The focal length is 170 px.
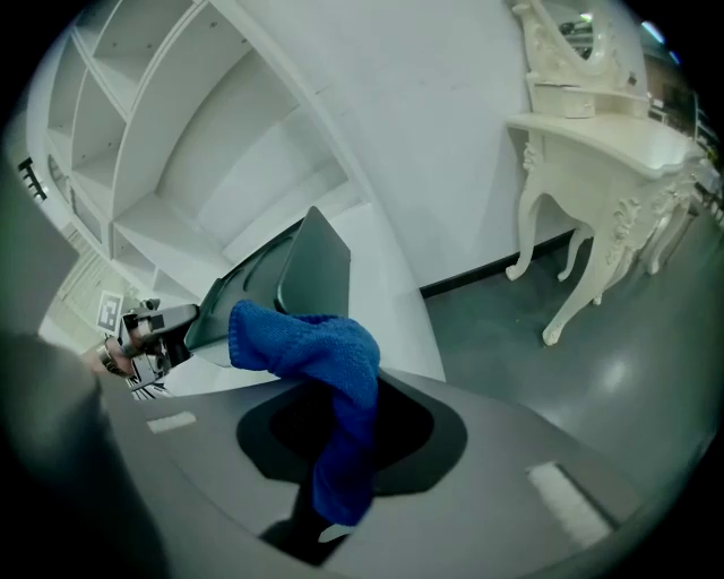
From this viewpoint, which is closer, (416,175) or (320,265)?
(320,265)

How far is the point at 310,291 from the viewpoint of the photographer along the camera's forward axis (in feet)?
0.424

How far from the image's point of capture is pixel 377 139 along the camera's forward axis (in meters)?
0.418

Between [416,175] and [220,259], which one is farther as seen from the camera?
[220,259]

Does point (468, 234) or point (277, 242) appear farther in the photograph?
point (468, 234)

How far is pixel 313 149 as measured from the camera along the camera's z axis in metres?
0.416

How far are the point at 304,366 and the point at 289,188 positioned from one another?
23.32 inches

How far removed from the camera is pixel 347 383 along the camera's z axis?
77mm

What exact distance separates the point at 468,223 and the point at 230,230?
101.0 centimetres

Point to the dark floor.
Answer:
(544,383)

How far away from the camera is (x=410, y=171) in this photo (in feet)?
1.604

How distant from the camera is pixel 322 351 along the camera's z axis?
0.079m

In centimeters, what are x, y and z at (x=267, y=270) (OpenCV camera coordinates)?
(-9.7, -1.6, 16.5)

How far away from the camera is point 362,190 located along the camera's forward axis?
0.296m

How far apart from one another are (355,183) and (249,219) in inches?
20.62

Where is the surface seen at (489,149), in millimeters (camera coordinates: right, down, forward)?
(423, -450, 393)

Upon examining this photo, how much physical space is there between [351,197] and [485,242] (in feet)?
2.306

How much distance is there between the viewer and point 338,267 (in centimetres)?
18.7
